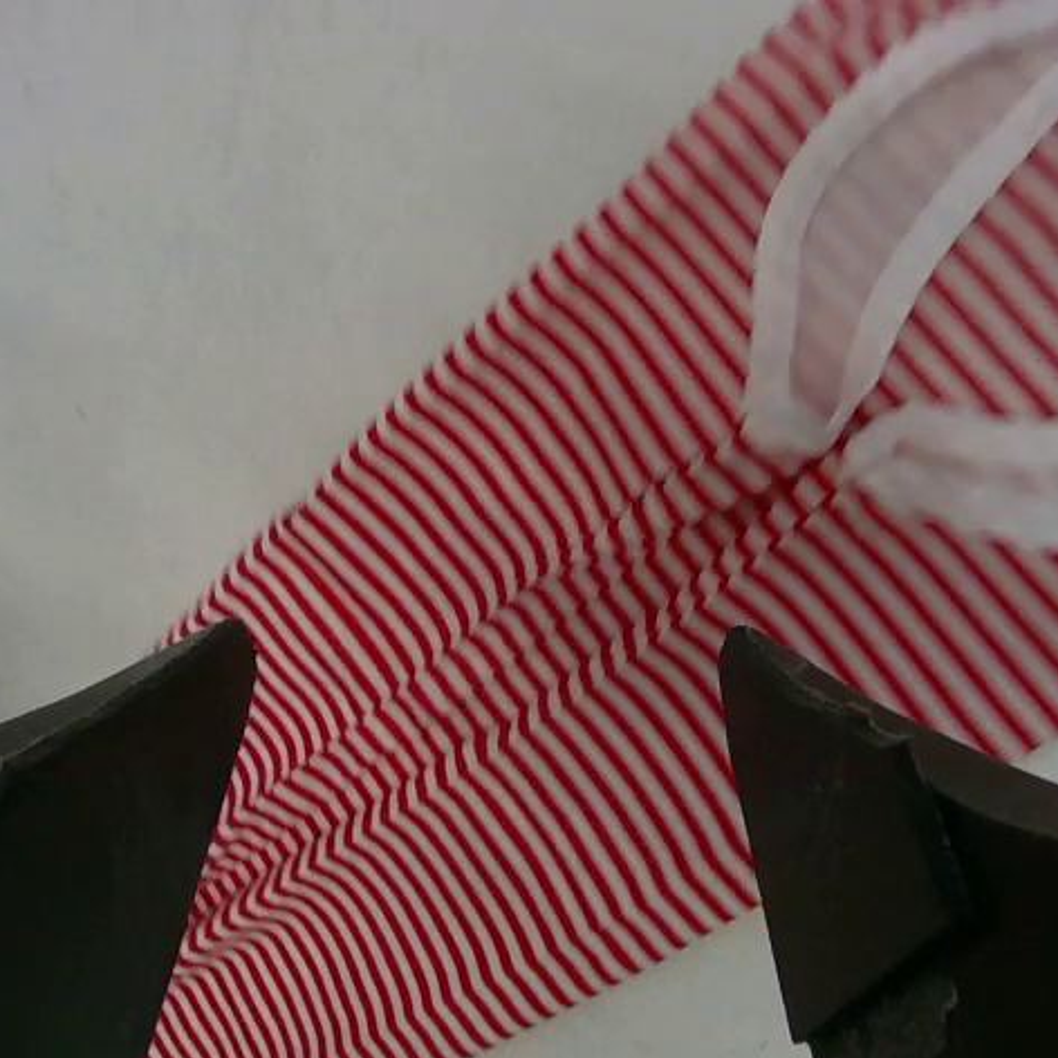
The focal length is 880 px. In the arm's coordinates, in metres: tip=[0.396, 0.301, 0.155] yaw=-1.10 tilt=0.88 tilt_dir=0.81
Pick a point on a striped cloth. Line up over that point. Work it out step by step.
Striped cloth: at (483, 823)
Where the gripper would land: (655, 580)
Gap right in the image ≈ -0.059 m
Gap up in the image ≈ -0.087 m
Image right, in the arm's axes = (cos(yaw), sin(yaw)) = (cos(-1.10), sin(-1.10)) = (0.454, -0.891)
Image up, in the arm's axes = (-sin(yaw), cos(yaw)) = (0.891, 0.454)
Move = gap right × image right + gap up × image up = -0.059 × (0.454, -0.891) + (-0.087) × (0.891, 0.454) = (-0.104, 0.013) m
Target = tip + move = (0.396, 0.301) + (-0.104, 0.013) = (0.292, 0.314) m
Distance to move = √((-0.104)² + 0.013²) = 0.105 m
Lined up to begin with (within 0.02 m)? 0.105 ≥ 0.02, so no
